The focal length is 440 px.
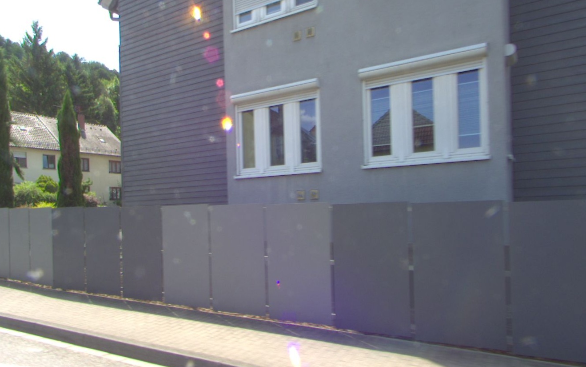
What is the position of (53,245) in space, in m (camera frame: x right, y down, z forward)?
(-4.38, 1.08, 7.57)

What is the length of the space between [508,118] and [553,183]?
1.51 m

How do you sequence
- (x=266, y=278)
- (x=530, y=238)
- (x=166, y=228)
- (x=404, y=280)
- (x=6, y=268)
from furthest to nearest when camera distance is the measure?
(x=6, y=268) → (x=166, y=228) → (x=266, y=278) → (x=404, y=280) → (x=530, y=238)

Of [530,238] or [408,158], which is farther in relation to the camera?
[408,158]

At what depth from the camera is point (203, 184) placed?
1008 cm

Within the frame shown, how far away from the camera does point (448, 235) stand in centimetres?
460

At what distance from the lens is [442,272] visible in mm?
4609

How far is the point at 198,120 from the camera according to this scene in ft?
33.5

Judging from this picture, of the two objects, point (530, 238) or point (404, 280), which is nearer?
point (530, 238)

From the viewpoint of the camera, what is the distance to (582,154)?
6732 millimetres

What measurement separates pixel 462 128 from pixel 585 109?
1.85m

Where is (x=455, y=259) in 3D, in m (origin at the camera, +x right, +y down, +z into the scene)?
(1.64, 0.75, 4.57)

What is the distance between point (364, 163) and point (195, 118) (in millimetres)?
4859

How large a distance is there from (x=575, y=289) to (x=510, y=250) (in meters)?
0.60

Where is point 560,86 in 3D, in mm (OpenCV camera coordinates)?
(3913, -1358, 6893)

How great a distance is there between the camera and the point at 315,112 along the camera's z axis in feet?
25.8

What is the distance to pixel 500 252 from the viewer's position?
439 centimetres

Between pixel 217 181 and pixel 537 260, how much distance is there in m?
6.94

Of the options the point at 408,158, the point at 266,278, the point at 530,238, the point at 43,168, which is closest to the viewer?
the point at 530,238

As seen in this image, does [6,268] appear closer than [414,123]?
No

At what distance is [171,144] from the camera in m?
10.6

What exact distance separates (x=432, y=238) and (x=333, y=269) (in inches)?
46.2

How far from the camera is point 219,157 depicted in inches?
389
